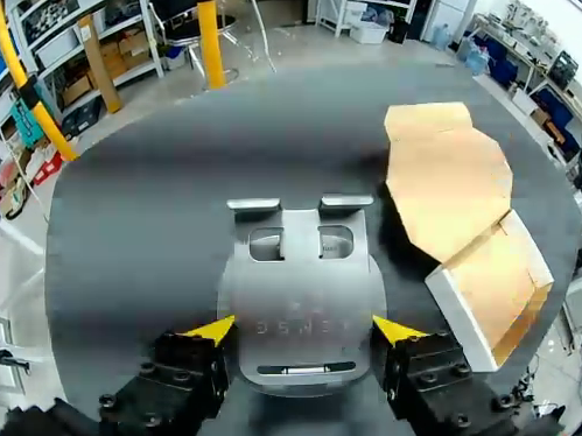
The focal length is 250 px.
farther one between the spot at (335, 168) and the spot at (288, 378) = the spot at (335, 168)
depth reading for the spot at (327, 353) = 8.4 cm
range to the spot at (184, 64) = 192.3 cm
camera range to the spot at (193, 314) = 22.7 cm
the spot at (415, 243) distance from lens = 20.7 cm
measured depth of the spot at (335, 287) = 8.9 cm
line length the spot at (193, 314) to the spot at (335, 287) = 19.5 cm
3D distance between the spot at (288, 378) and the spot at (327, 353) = 1.8 cm
